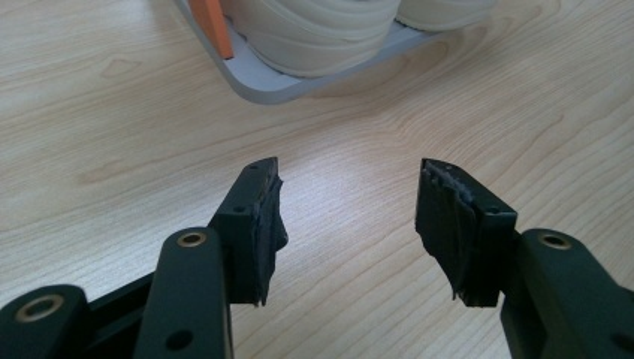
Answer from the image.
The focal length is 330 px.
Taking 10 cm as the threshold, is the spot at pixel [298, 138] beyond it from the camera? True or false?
True
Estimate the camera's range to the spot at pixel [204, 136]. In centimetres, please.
Approximately 17.4 cm.
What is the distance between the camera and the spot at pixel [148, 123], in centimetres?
Its depth is about 17.0 cm.
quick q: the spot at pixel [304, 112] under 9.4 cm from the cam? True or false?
False
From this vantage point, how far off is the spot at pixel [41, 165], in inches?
Its depth is about 5.9 in.
